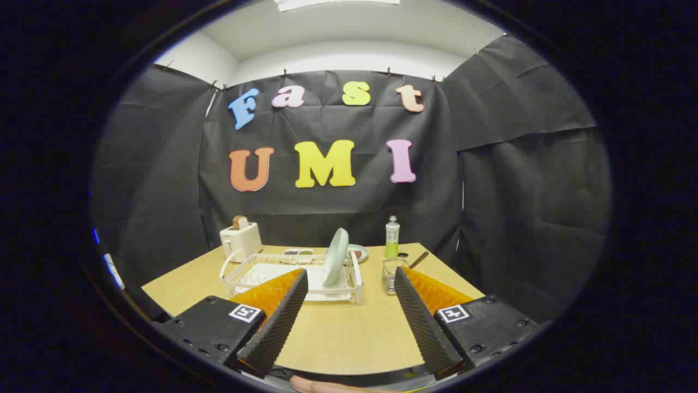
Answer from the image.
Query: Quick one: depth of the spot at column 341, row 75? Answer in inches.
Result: ~36.6 in
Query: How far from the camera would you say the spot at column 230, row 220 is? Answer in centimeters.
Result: ~90.5 cm
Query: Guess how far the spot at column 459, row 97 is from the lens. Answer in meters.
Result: ~0.793 m
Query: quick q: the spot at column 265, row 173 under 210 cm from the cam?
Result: yes
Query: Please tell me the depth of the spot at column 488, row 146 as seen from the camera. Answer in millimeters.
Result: ~689 mm
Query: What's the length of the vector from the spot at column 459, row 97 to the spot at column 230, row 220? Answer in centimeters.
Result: ~174.1 cm
